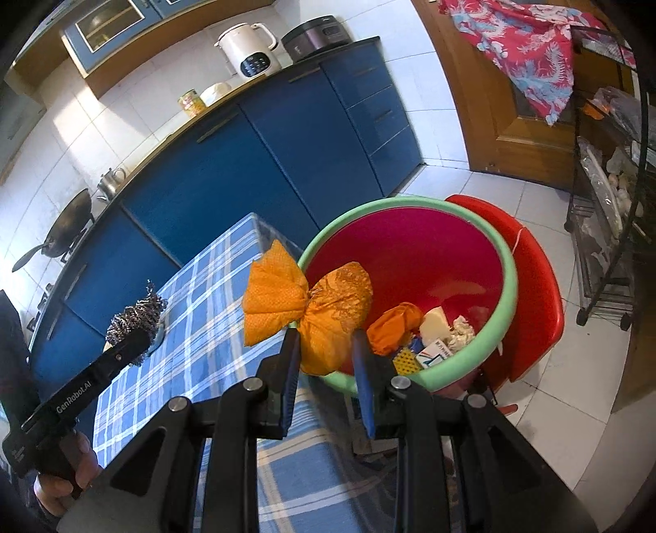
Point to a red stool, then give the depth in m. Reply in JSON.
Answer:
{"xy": [533, 287], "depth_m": 0.218}

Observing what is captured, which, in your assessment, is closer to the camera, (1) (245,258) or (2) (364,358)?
(2) (364,358)

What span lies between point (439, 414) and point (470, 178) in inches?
50.86

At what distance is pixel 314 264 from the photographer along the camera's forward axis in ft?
1.056

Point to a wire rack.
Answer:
[607,197]

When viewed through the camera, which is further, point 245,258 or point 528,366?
point 245,258

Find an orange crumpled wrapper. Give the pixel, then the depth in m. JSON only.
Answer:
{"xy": [307, 307], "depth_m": 0.122}

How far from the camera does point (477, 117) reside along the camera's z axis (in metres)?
0.798

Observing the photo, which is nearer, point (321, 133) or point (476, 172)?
point (321, 133)

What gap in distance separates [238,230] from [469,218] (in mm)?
391

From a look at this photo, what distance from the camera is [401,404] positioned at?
0.070 m

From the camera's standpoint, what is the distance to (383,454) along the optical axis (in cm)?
35.0

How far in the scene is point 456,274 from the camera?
12.97 inches

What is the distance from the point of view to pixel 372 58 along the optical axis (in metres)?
0.835

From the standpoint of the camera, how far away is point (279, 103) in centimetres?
70.5

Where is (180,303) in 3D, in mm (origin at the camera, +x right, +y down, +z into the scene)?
(-251, 55, 378)

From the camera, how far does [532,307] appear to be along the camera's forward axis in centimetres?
21.9

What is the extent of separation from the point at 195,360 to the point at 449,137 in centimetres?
134.3

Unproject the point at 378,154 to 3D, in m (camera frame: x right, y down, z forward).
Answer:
(0.240, -0.537, 1.054)

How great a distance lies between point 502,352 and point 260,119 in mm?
876
